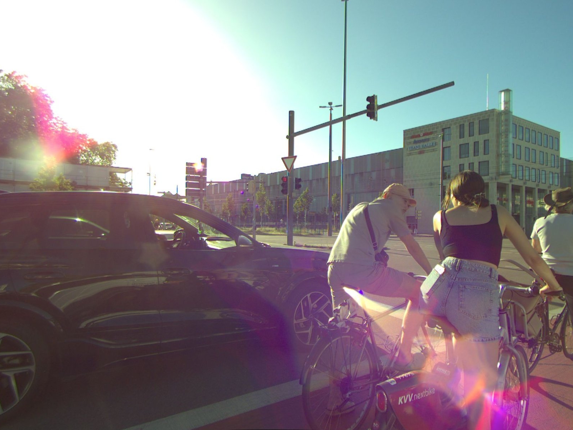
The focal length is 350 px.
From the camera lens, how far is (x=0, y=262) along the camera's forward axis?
2.40 metres

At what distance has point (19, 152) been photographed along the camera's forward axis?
1796 inches

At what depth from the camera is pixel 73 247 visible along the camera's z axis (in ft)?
8.90

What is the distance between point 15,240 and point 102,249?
0.61 meters

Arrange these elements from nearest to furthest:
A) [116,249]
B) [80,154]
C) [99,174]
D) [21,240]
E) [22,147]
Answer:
[21,240]
[116,249]
[99,174]
[22,147]
[80,154]

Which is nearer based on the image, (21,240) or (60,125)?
(21,240)

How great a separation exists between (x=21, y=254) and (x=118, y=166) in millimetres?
49945

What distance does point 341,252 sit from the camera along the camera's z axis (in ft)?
8.27

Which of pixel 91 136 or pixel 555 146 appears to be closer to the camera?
pixel 91 136

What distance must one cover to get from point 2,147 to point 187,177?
30867 mm

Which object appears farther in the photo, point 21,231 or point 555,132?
point 555,132

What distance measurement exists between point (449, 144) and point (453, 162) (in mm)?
3529

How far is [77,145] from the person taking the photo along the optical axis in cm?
6095

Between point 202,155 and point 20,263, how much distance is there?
1254 inches

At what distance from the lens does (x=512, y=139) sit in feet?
216

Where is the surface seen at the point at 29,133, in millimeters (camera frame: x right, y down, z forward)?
(-35901, -10925, 48072)

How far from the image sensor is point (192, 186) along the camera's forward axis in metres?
32.5

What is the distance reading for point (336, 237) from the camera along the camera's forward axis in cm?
264

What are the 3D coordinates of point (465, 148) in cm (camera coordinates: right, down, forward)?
(3230, -1150, 6501)

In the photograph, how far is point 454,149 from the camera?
66.5 metres

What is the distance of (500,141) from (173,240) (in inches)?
2718

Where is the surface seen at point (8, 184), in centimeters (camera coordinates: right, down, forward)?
(-3176, -340, 3917)

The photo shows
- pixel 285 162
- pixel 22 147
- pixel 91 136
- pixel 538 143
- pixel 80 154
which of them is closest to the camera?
pixel 285 162
